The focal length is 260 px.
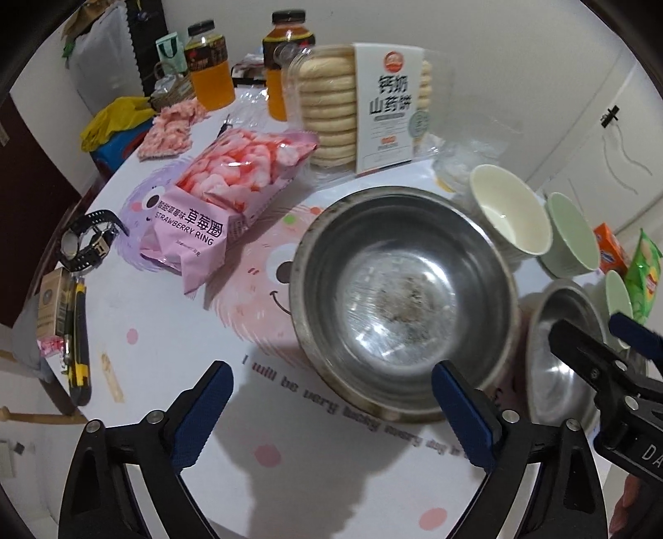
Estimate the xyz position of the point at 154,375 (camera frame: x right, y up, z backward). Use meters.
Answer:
(-0.165, -0.078, -0.185)

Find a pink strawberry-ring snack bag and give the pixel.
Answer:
[216,203]

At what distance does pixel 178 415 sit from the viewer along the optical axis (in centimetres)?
6.6

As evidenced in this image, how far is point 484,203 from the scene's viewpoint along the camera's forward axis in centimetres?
26.6

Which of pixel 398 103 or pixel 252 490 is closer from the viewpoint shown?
pixel 252 490

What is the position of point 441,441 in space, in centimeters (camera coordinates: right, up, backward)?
(9.5, -13.1, -18.2)

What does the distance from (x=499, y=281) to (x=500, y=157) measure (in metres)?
0.155

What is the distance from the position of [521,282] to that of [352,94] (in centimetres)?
27.1

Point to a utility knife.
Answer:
(79, 353)

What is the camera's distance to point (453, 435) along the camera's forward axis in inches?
7.21

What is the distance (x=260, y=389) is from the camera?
19.1 centimetres

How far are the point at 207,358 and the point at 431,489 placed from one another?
0.766 feet

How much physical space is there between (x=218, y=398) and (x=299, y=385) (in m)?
0.110

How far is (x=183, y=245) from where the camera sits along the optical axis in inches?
6.54

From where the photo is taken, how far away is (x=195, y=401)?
0.246ft

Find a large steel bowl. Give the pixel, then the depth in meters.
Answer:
(404, 299), 0.224 meters

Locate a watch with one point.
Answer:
(87, 241)

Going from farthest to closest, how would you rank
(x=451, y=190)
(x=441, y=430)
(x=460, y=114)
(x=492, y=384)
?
(x=451, y=190) > (x=460, y=114) > (x=441, y=430) > (x=492, y=384)

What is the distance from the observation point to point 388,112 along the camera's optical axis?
0.210 metres

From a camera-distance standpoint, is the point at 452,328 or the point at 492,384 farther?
the point at 452,328

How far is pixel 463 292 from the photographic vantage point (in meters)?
0.218
